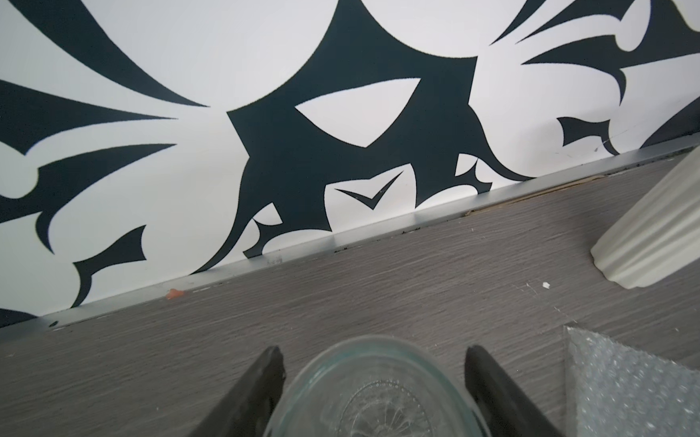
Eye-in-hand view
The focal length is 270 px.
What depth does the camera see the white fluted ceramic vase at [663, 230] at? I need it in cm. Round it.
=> 21
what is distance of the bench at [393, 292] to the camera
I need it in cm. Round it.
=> 30
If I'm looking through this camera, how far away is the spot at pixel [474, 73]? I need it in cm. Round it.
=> 25
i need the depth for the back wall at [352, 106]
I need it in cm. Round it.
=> 25
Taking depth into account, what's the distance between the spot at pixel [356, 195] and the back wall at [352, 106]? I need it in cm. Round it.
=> 11
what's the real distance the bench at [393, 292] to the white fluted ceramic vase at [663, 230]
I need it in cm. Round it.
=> 25
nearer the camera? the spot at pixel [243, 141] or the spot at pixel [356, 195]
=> spot at pixel [243, 141]
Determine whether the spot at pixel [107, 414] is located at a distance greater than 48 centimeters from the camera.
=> no
